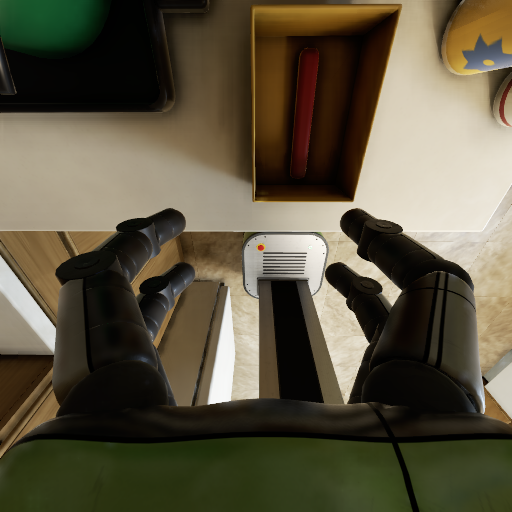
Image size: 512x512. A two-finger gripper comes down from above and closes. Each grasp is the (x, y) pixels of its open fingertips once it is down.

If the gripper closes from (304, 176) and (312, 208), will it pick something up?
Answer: Yes

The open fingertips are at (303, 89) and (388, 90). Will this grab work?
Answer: Yes

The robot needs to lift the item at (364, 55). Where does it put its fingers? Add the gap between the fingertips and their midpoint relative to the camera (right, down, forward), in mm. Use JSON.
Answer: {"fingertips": [[242, 122], [308, 122]], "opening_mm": 72, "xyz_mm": [22, -147, 239]}

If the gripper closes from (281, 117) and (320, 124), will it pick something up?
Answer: Yes

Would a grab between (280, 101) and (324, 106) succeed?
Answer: Yes

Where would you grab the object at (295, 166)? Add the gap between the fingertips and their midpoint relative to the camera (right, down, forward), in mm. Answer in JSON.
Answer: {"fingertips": [[284, 122], [317, 122]], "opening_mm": 42, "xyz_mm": [55, -165, 267]}

